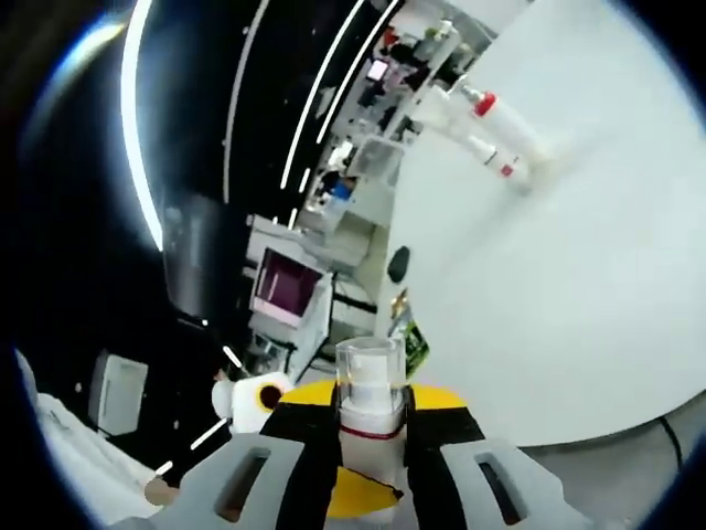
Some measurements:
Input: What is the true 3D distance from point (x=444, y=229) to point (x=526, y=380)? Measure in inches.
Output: 13.9 in
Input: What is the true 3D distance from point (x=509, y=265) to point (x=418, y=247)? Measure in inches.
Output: 11.7 in
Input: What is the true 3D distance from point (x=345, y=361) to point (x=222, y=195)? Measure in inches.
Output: 151.3 in
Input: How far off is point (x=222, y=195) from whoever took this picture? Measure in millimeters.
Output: 2947 mm
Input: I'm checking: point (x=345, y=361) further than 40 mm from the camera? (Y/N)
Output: Y
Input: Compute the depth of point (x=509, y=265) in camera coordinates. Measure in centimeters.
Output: 27.0 cm
